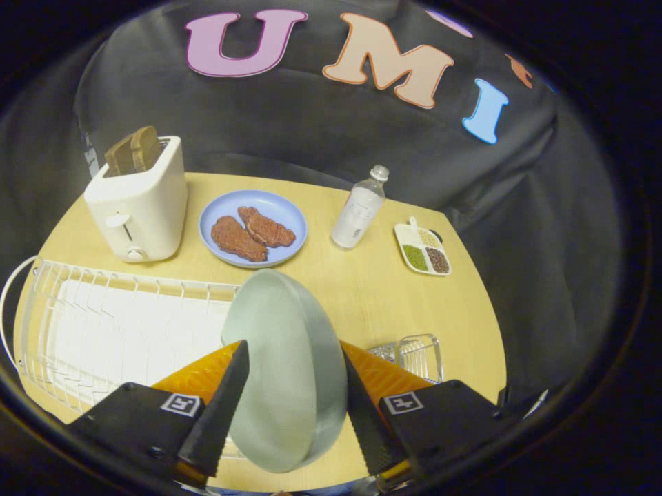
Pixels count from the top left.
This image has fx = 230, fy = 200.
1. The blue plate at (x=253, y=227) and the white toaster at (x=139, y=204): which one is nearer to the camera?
That's the white toaster.
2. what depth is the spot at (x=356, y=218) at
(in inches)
16.4 inches, roughly.
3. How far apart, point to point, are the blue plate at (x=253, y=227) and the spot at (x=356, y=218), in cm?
I get 19.8 centimeters.
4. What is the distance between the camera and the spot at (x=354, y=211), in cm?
Looks like 41.0 centimeters.
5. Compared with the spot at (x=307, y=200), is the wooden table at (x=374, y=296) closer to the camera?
yes
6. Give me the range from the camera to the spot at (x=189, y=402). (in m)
I'd say 0.051 meters.
